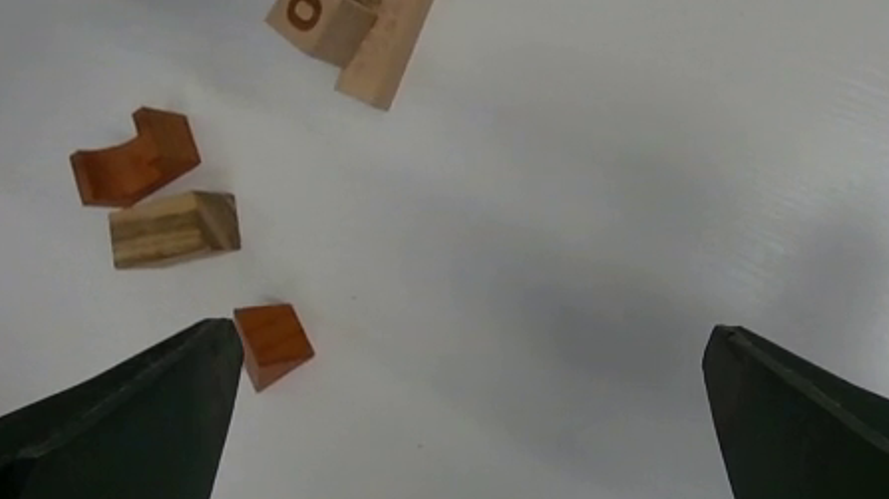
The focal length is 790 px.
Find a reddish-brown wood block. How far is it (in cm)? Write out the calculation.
Location: (118, 175)
Opposite edges: (80, 190), (187, 125)
Span in the image = sqrt((187 - 80)^2 + (190 - 125)^2) = 125 px
Physical span: about 6.5 cm
Depth = focal length * physical span / span in the image = 790 * 6.5 / 125 = 41.1 cm
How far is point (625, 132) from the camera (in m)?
0.32
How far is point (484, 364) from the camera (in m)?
0.34
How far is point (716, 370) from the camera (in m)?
0.14
